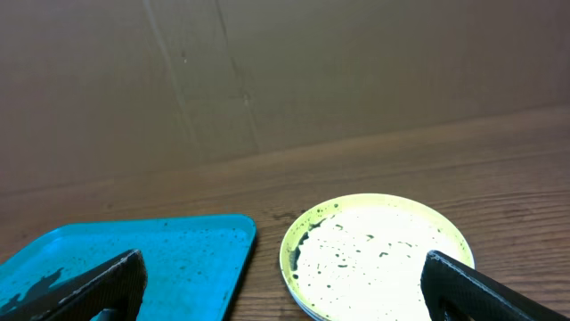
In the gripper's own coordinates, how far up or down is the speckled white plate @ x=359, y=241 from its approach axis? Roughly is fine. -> It's 6 inches down in the gripper's frame.
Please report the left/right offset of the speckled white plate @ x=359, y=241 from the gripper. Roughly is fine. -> 3 inches right, approximately.
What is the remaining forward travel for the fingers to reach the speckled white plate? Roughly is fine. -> Close to 7 inches.
